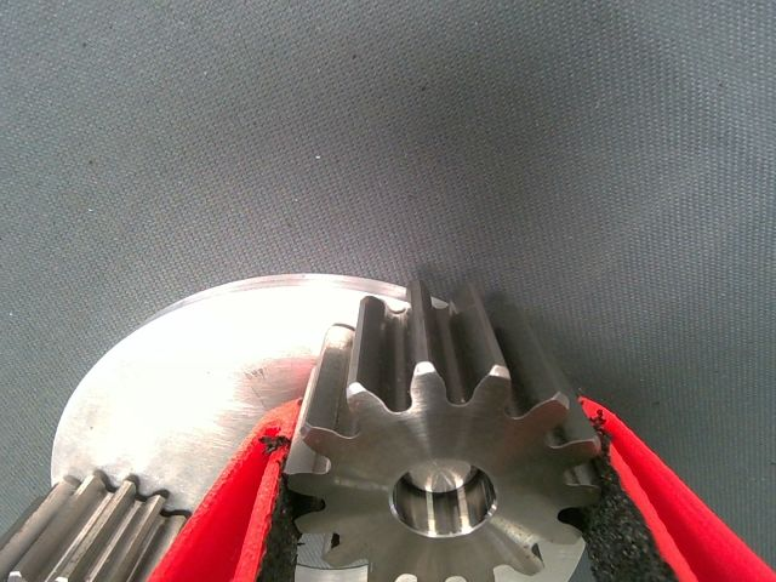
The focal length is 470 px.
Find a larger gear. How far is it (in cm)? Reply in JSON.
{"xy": [449, 478], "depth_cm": 7.7}
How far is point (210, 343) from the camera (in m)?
0.10
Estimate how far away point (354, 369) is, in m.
0.07
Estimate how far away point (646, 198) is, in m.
0.09
